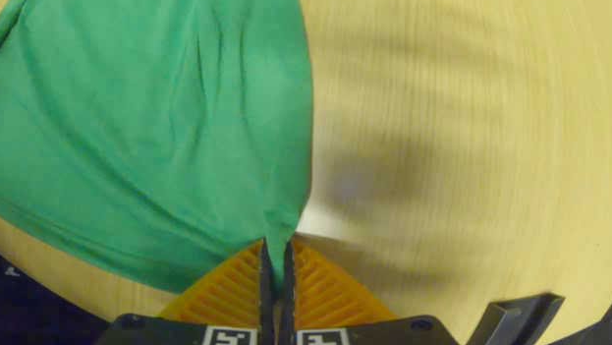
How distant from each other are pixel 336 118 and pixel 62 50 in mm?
194

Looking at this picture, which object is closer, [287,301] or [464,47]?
[287,301]

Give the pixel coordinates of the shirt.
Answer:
(150,73)

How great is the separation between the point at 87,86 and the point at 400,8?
0.20 m

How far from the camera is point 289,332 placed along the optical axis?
0.09 m

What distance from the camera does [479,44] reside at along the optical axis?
15.0cm

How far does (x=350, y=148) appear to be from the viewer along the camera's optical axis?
150 mm

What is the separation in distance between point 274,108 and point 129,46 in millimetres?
103

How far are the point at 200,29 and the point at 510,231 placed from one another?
0.21 metres

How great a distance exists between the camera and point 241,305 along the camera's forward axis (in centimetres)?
9.7

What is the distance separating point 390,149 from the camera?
149 mm

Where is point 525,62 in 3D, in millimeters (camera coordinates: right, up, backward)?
(137, 66, -148)

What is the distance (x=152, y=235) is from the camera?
0.15m

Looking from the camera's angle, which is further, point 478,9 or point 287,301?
point 478,9

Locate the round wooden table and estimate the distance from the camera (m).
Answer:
(484,73), 0.149 m

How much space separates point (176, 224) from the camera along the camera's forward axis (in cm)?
15.2

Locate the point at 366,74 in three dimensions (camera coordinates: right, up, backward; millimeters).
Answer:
(32, 55, -151)

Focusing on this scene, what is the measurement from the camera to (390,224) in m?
0.15
